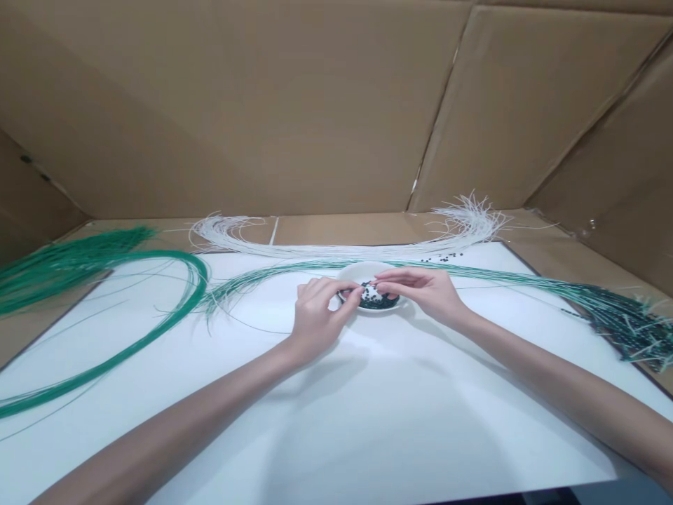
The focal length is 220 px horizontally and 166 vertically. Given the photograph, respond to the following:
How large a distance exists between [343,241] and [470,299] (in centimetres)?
93.7

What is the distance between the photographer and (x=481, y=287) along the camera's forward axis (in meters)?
0.364

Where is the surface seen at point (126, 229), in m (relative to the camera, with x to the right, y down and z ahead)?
(-0.478, -0.071, 0.527)

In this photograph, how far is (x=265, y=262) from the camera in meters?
0.430

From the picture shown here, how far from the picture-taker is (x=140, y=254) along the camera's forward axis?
451 millimetres

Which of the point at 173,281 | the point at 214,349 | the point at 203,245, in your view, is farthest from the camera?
the point at 203,245

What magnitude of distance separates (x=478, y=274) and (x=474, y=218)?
0.201 meters

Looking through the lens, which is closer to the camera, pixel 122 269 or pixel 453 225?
pixel 122 269

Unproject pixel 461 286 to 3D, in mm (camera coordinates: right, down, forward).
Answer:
(213, 78, 368)

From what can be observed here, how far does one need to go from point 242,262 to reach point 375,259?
0.846 ft

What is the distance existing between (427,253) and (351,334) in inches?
10.38

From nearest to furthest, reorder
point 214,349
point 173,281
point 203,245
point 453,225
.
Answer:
point 214,349 → point 173,281 → point 203,245 → point 453,225

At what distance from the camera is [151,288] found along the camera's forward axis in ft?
1.272

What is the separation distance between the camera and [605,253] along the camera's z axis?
17.12 inches

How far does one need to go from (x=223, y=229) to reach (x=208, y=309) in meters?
0.254

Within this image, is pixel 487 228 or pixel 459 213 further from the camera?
pixel 459 213

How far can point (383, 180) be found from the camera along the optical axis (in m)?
1.126

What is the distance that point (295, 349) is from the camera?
231 mm

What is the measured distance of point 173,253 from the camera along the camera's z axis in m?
0.454

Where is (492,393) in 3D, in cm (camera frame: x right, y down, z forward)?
(17.9, 21.4, 24.6)

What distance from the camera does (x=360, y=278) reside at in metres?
0.338

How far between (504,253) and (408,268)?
1.068 feet

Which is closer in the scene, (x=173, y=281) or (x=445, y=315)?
(x=445, y=315)
